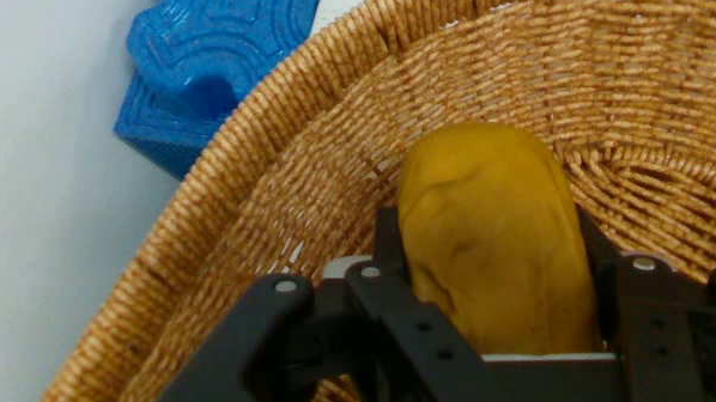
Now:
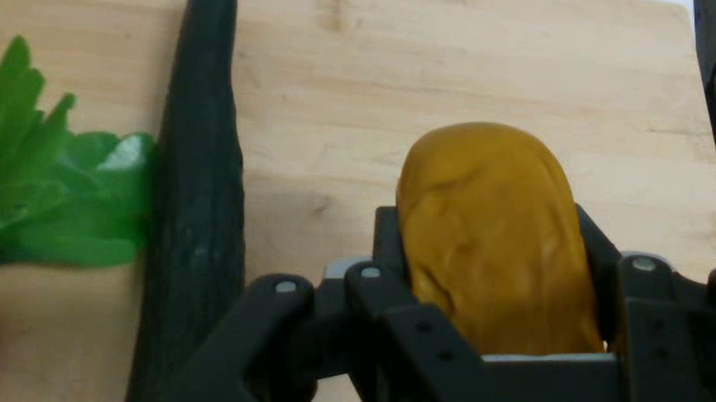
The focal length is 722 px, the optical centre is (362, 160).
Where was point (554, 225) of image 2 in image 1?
moved
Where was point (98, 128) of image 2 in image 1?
out of view
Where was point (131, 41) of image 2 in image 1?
out of view
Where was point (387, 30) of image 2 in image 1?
out of view
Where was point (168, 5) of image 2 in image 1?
out of view
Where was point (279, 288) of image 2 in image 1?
on the gripper
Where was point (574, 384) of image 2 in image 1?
on the gripper
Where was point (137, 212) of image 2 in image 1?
out of view
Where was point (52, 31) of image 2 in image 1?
out of view
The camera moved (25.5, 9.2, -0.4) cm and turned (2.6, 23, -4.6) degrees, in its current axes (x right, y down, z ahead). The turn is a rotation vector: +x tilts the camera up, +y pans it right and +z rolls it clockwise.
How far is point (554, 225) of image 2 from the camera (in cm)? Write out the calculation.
Match in image 1: it moved, so can't triangulate
Depth ≈ 16.0 cm
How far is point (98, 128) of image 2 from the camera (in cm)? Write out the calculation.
Match in image 1: out of view, so can't triangulate
Depth ≈ 29.2 cm
